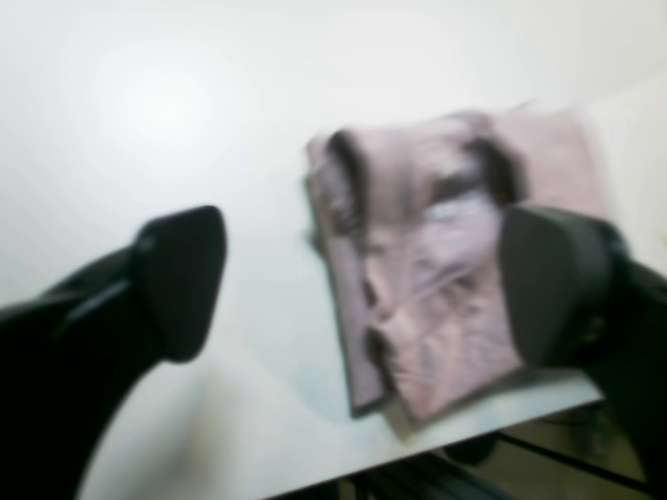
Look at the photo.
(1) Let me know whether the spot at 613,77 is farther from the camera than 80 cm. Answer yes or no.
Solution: No.
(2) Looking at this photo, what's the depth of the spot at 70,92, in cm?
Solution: 19.0 cm.
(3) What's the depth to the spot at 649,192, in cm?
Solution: 35.1 cm.
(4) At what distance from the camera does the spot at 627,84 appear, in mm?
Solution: 370 mm.
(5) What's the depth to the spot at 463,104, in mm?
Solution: 279 mm.
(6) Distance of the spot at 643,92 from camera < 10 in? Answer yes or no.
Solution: No.
